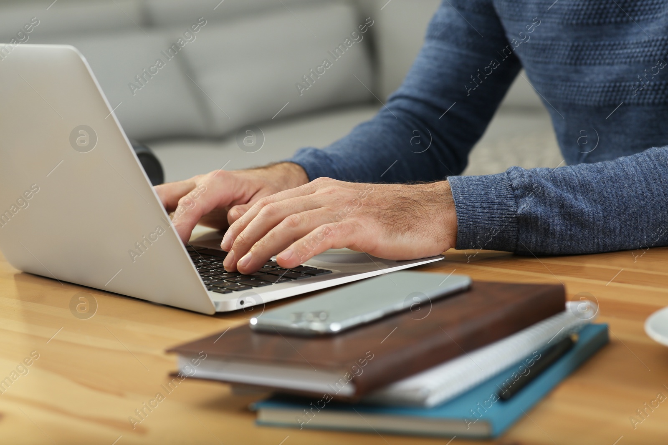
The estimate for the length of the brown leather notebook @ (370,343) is 20.1 centimeters.
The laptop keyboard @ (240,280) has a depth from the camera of 72.9 centimeters.
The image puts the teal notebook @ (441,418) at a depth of 50.1 centimeters.
